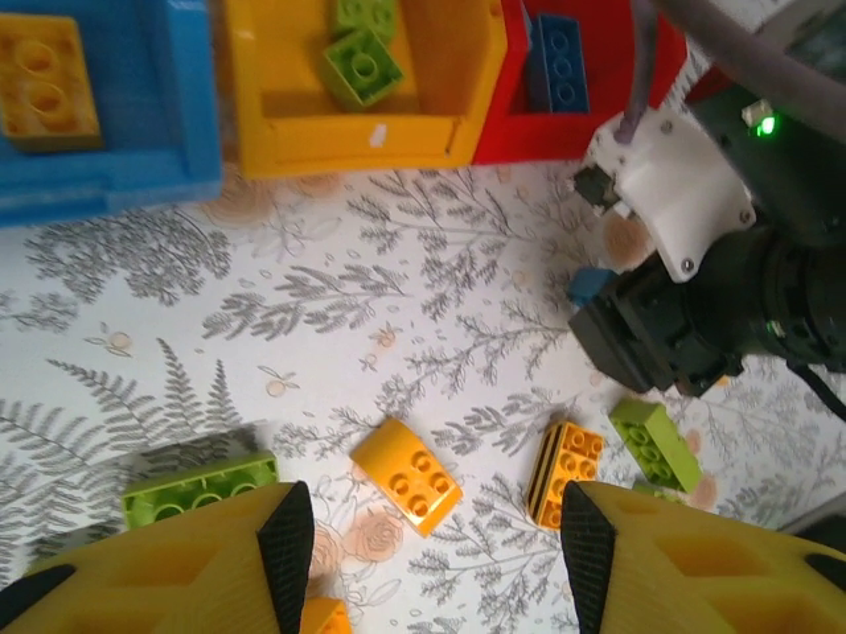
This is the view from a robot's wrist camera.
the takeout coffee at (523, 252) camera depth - No takeout coffee visible.
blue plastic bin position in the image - (106, 172)
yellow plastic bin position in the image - (304, 143)
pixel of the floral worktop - (397, 304)
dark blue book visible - No.
